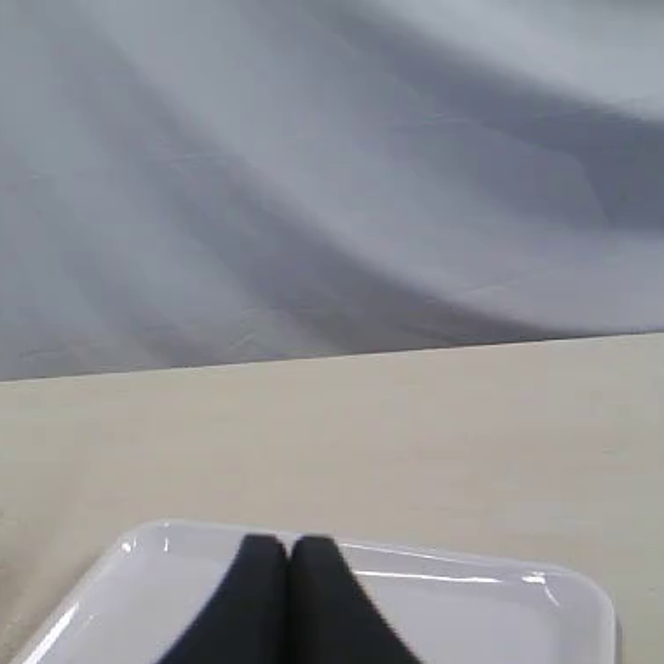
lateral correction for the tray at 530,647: Right
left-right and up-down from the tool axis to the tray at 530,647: Right: 11.9 centimetres, then down: 17.1 centimetres
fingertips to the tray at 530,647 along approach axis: 21.8 centimetres
